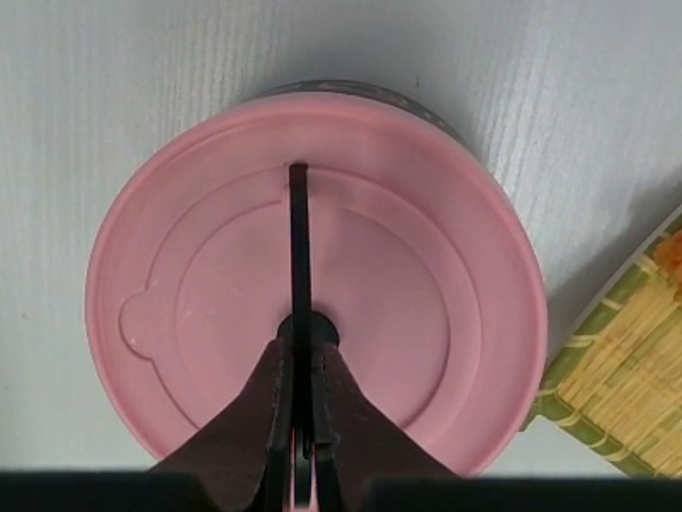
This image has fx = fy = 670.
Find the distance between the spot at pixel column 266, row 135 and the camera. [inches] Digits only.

5.8

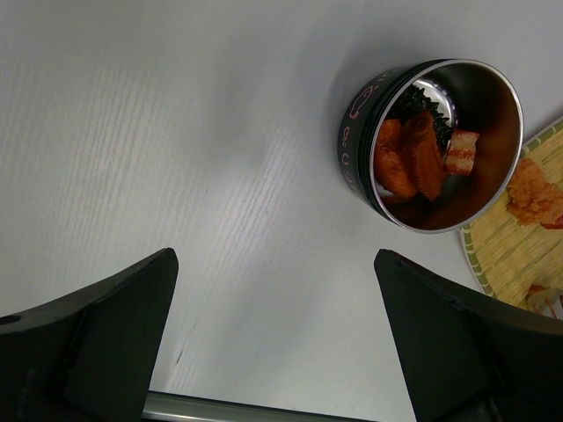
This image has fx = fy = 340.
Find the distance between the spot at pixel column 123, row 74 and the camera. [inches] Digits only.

8.9

